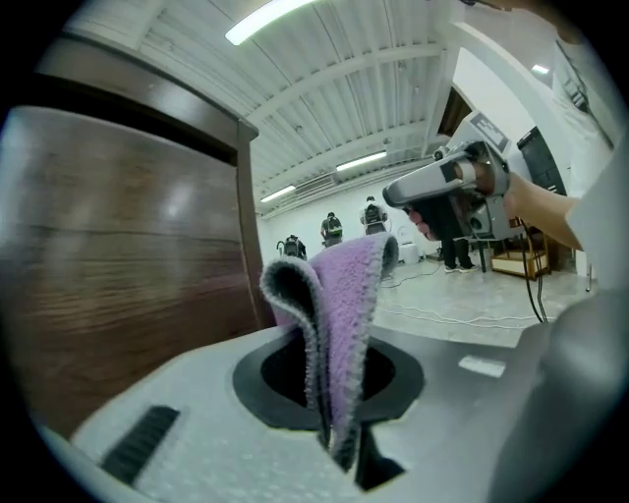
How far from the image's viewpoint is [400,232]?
12.714 feet

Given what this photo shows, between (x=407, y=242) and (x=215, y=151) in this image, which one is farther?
(x=407, y=242)

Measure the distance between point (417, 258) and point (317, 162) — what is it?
137.47 inches

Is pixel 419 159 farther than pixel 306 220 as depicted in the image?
No

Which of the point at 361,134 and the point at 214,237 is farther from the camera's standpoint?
the point at 361,134

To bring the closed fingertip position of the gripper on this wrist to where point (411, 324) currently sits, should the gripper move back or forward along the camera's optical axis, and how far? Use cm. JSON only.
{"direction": "forward", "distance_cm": 77.1}

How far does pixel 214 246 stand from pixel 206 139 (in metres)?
0.100

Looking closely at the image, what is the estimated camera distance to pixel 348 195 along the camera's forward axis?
4482 millimetres

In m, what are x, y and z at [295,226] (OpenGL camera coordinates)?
(-0.882, 0.743, -5.224)

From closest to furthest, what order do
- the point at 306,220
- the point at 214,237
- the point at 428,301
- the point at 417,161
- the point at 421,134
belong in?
1. the point at 214,237
2. the point at 428,301
3. the point at 421,134
4. the point at 417,161
5. the point at 306,220

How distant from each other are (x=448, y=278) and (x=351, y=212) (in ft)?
10.931

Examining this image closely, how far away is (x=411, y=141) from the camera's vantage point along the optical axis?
2.722m

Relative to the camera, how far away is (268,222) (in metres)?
5.700

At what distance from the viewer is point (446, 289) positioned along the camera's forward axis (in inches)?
48.29

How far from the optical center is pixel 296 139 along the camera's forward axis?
8.446 feet

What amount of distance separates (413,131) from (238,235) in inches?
151.31

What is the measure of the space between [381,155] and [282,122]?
7.219 ft

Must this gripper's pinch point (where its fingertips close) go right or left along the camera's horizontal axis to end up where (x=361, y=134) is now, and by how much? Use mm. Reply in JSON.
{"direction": "right", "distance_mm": 858}

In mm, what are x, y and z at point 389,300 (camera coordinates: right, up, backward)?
(754, -576, -1477)

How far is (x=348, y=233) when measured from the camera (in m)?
4.459

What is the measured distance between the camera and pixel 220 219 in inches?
4.47

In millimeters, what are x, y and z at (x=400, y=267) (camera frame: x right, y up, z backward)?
(1889, -484, -3233)

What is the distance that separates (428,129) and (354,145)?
1.698m

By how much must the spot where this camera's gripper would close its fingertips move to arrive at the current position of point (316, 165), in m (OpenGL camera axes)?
(-0.087, 2.092, -3.320)

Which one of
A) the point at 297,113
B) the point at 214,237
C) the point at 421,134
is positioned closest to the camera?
the point at 214,237

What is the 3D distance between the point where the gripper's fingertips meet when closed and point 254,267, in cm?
8.0

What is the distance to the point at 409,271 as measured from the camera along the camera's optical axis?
262.1 centimetres
